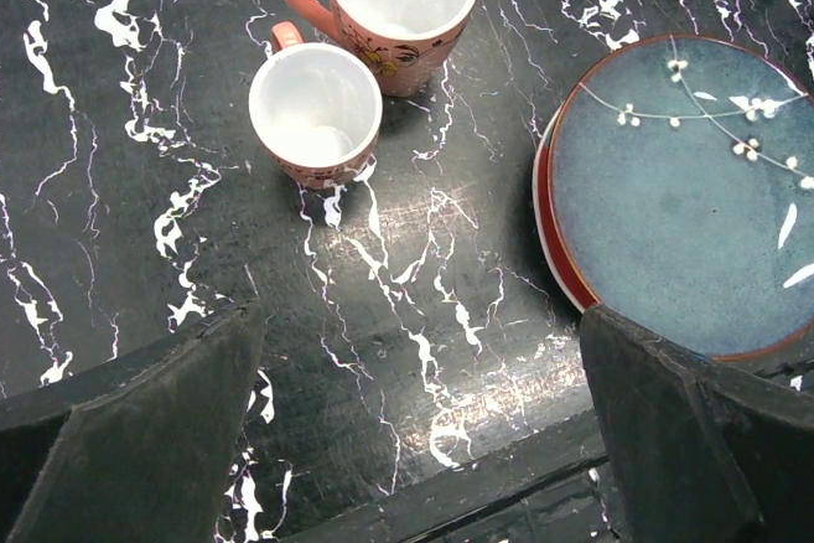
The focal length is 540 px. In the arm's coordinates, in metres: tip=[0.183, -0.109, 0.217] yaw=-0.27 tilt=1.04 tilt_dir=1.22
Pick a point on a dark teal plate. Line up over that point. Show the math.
Dark teal plate: at (701, 196)
Spot straight below the gripper: (379, 328)
Error right in the image ≈ 0.210 m
Error up in the image ≈ 0.087 m
Image right, in the arm's axes = (cos(yaw), sin(yaw)) = (cos(-0.27), sin(-0.27)) = (0.964, -0.267)
Image up, in the arm's axes = (-sin(yaw), cos(yaw)) = (0.267, 0.964)
Move = error right * image right + error up * image up = 0.210 * (0.964, -0.267) + 0.087 * (0.267, 0.964) = (0.226, 0.028) m
Goal = tip + move = (0.183, -0.109) + (0.226, 0.028) = (0.409, -0.081) m
Length of the move = sqrt(0.226^2 + 0.028^2) = 0.228 m
Lined up to begin with (within 0.02 m)? 0.228 >= 0.02, so no
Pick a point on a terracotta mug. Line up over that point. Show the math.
Terracotta mug: at (315, 99)
Spot straight below the gripper: (379, 328)
Error right in the image ≈ -0.042 m
Error up in the image ≈ 0.125 m
Image right, in the arm's axes = (cos(yaw), sin(yaw)) = (cos(-0.27), sin(-0.27)) = (0.964, -0.267)
Image up, in the arm's axes = (-sin(yaw), cos(yaw)) = (0.267, 0.964)
Move = error right * image right + error up * image up = -0.042 * (0.964, -0.267) + 0.125 * (0.267, 0.964) = (-0.007, 0.132) m
Goal = tip + move = (0.183, -0.109) + (-0.007, 0.132) = (0.176, 0.023) m
Length of the move = sqrt((-0.007)^2 + 0.132^2) = 0.132 m
Lined up to begin with (within 0.02 m)? 0.132 >= 0.02, so no
